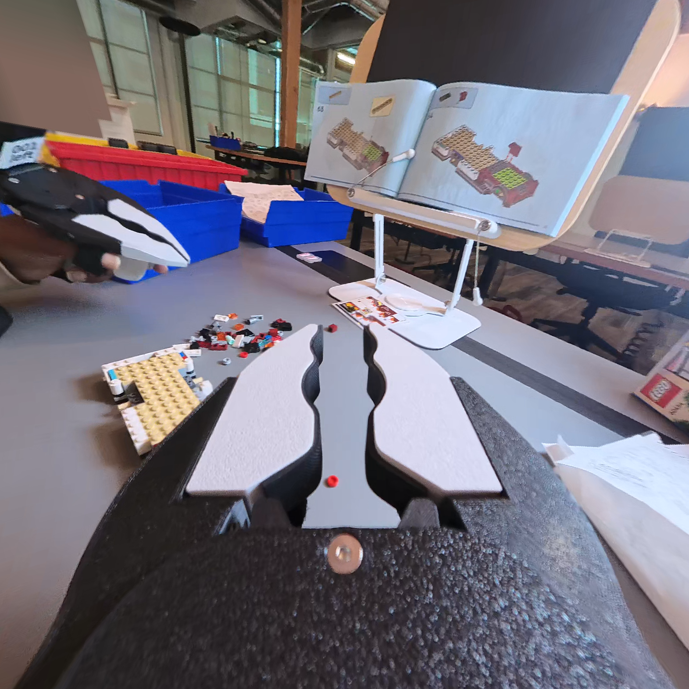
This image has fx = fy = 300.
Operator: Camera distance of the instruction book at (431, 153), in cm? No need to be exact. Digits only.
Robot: 35
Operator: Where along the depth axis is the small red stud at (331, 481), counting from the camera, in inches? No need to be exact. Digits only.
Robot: 8
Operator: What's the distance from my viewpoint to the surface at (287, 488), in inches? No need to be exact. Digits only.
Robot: 3
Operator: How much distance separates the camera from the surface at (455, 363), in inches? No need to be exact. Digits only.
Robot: 15
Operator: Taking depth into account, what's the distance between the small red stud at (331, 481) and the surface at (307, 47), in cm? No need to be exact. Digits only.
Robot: 687
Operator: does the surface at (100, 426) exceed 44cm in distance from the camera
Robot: No
